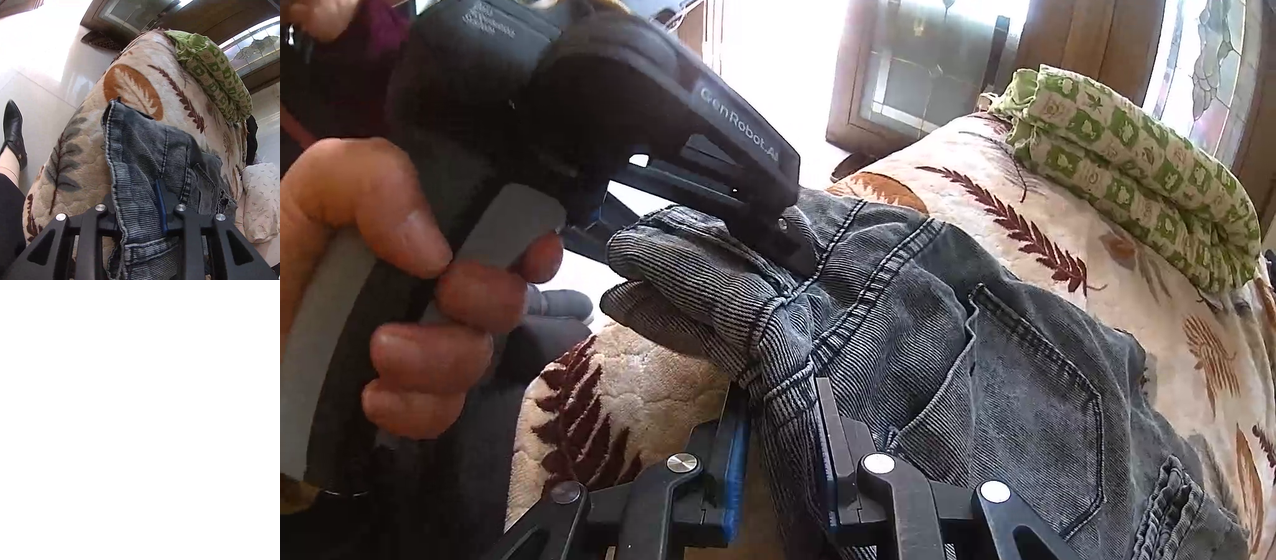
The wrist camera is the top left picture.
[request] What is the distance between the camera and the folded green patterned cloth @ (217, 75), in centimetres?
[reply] 35.2 cm
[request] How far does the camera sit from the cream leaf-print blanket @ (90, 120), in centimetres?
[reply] 16.3 cm
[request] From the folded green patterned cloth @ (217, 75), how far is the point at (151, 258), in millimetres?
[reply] 487 mm
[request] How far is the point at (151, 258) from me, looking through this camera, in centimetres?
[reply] 6.0 cm
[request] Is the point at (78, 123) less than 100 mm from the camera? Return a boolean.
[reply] false
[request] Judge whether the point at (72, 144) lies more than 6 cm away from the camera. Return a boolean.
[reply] true
